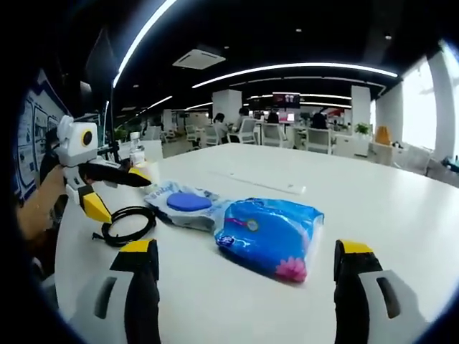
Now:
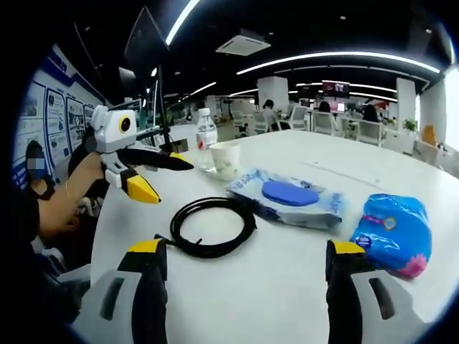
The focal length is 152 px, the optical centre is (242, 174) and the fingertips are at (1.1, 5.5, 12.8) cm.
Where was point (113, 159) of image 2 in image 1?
[74, 174]
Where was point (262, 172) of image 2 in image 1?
[174, 185]
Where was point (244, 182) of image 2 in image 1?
[158, 194]
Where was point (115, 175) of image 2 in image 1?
[74, 191]
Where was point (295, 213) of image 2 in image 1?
[180, 216]
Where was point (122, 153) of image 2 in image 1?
[83, 168]
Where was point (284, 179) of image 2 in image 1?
[190, 190]
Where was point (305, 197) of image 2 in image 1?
[197, 204]
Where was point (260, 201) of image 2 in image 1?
[160, 207]
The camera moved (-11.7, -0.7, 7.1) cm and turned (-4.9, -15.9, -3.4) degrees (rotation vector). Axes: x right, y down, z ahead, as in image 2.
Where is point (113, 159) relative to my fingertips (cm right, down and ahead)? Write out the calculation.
In image 1: (74, 174)
Lens distortion: too large to triangulate
Estimated depth ≈ 16.8 cm
Right of the camera ≈ -19.7 cm
Down from the camera ≈ -2.3 cm
Offset = (right, down, depth) - fingertips = (-19.7, -2.3, 16.8) - (1.1, 5.5, 12.8) = (-20.8, -7.8, 4.0) cm
Between the fingers? no
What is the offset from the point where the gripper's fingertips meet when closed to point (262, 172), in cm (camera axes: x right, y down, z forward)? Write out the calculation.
In image 1: (174, 185)
Lens distortion: too large to triangulate
Estimated depth ≈ 34.2 cm
Right of the camera ≈ 4.3 cm
Down from the camera ≈ -0.5 cm
Offset = (right, down, depth) - fingertips = (4.3, -0.5, 34.2) - (1.1, 5.5, 12.8) = (3.2, -6.0, 21.4) cm
Between the fingers? no
